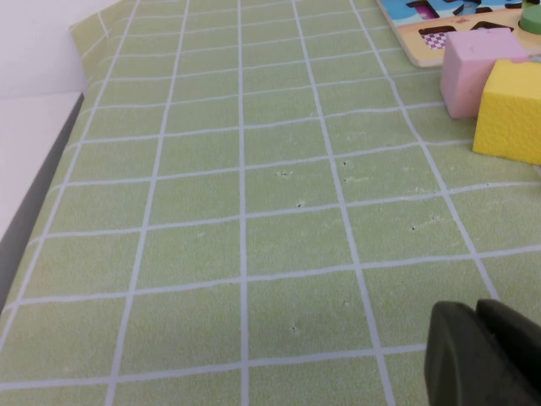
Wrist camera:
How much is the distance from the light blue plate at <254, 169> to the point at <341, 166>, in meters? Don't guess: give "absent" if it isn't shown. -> absent
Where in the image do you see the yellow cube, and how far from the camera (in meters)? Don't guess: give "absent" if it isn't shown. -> <512, 110>, 0.238 metres
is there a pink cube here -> yes
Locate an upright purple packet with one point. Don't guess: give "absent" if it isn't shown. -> absent
